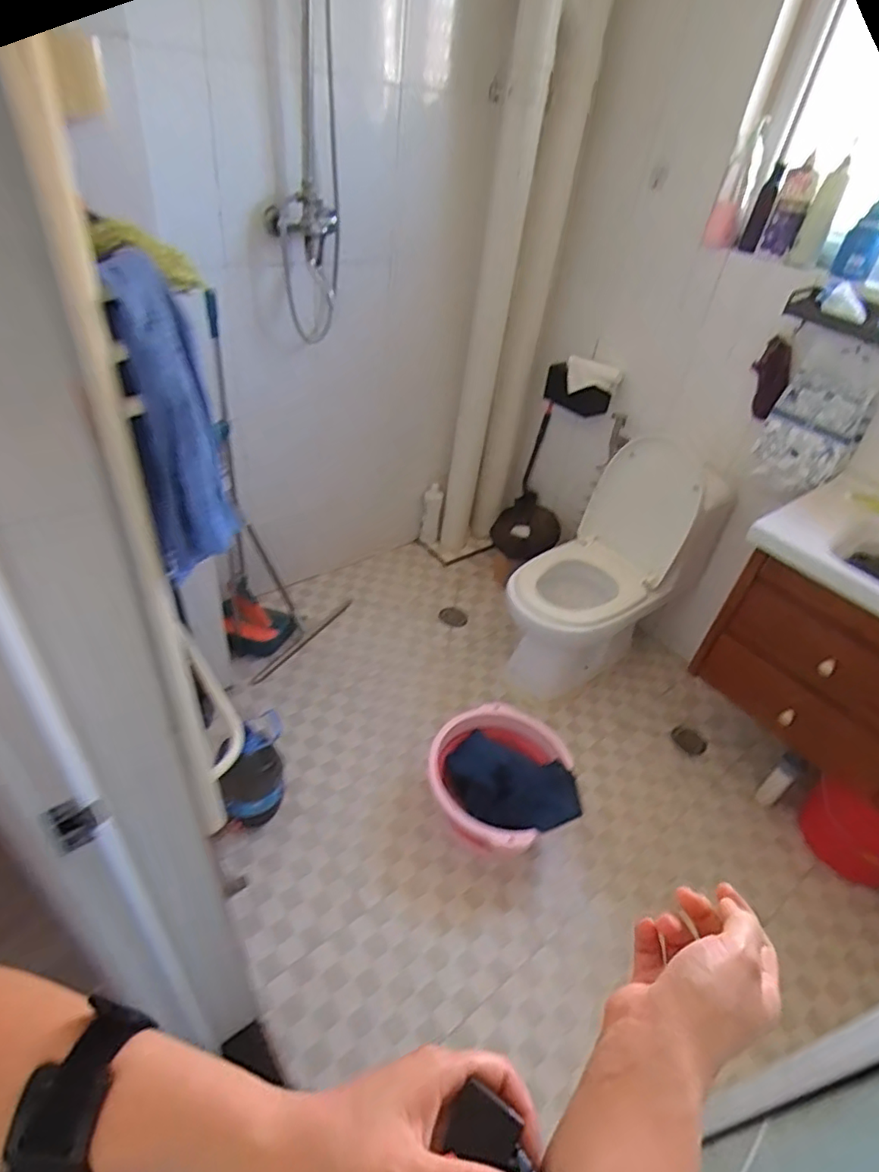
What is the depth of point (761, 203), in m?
1.429
